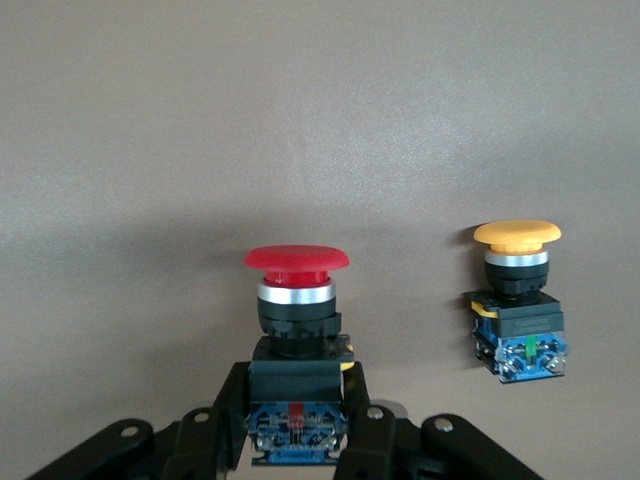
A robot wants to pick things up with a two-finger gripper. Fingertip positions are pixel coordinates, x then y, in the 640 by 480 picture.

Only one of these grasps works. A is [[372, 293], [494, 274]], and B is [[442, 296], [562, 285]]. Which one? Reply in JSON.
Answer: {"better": "B", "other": "finger_hits_object"}

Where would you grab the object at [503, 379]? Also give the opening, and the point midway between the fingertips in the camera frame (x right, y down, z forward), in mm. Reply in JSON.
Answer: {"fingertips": [[447, 304], [556, 286]], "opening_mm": 61, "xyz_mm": [97, 29, 206]}

